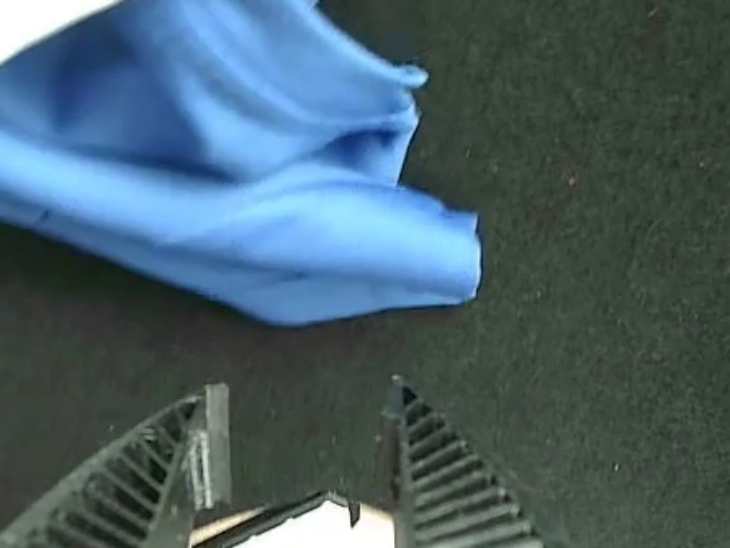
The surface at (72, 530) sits 90mm from the camera.
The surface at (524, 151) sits 249mm from the camera.
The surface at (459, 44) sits 235mm from the camera.
